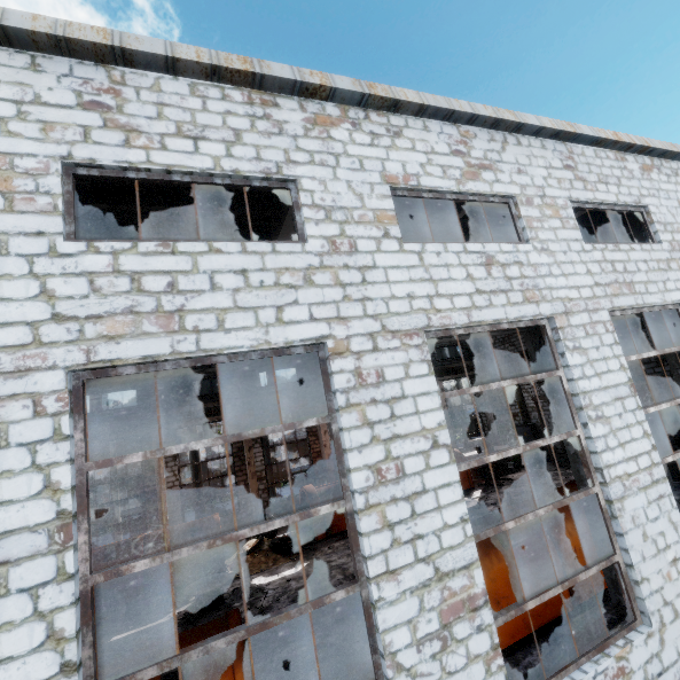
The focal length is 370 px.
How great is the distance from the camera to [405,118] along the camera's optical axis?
6645 millimetres

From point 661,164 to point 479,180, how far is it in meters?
6.85

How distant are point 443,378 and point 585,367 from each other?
19899 mm

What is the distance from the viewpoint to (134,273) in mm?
4395

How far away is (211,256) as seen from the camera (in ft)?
15.6

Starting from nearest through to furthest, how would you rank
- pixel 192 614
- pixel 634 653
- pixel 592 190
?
pixel 634 653 → pixel 592 190 → pixel 192 614

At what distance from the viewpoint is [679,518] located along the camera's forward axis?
6.51 metres

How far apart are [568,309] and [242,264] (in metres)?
6.01

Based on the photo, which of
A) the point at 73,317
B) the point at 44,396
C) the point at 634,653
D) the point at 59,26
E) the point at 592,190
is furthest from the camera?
the point at 592,190

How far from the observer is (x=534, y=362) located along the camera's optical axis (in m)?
7.88

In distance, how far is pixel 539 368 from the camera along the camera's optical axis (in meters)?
7.79

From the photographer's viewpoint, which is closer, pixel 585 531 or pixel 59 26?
pixel 59 26

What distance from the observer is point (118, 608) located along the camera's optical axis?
1266 centimetres

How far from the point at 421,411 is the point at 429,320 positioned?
4.65 feet

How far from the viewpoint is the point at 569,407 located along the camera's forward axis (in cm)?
651

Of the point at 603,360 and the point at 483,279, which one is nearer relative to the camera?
the point at 483,279

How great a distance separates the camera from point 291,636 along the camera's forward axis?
1011cm

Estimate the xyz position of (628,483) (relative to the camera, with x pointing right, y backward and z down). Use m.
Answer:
(5.04, -6.30, 2.49)

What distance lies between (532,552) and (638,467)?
360cm

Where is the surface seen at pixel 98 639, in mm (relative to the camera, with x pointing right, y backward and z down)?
(-7614, -11971, 9425)

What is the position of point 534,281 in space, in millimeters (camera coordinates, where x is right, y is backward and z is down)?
(3659, -6757, -1103)

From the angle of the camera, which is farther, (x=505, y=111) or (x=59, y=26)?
(x=505, y=111)

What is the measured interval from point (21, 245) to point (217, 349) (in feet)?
7.61
